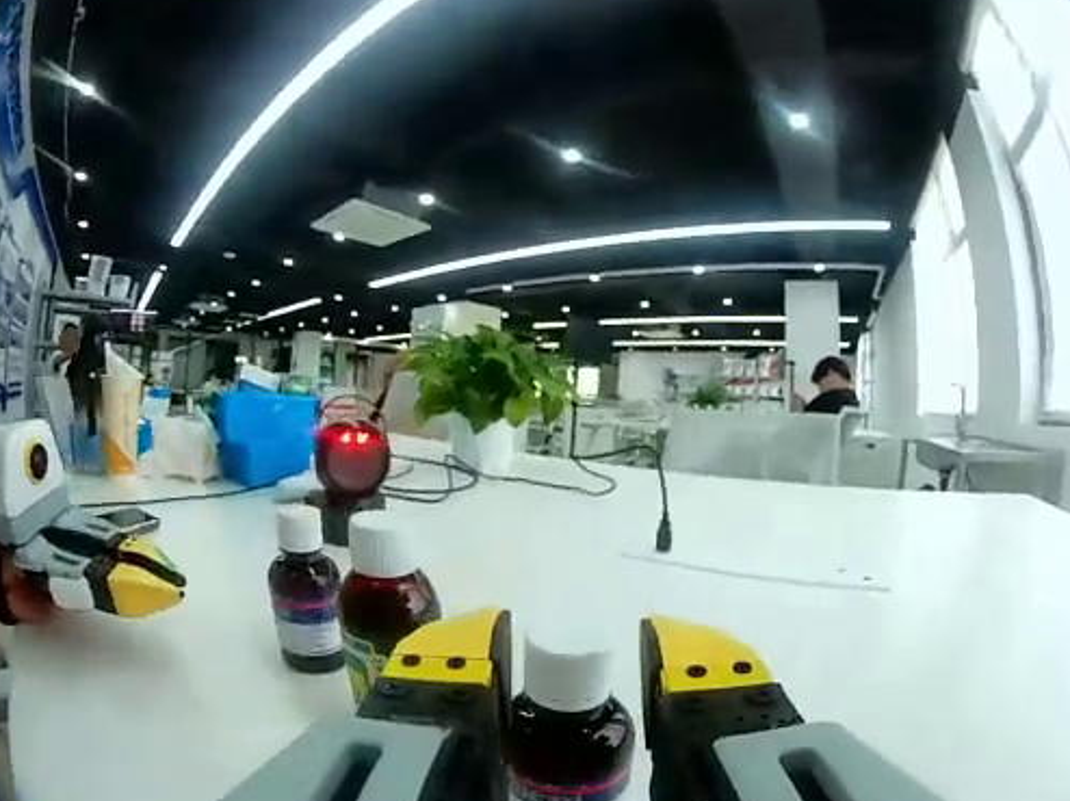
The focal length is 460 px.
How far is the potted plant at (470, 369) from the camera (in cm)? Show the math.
Real span ≈ 24.8 cm
Endpoints: (438, 337), (523, 422)
Apparent span = √((523 − 438)² + (422 − 337)²) = 120 px
Distance from the camera = focal length × real span / apparent span = 460 × 24.8 / 120 = 95.1 cm
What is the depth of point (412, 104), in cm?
245.8
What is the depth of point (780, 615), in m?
0.325
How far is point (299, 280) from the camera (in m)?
4.971
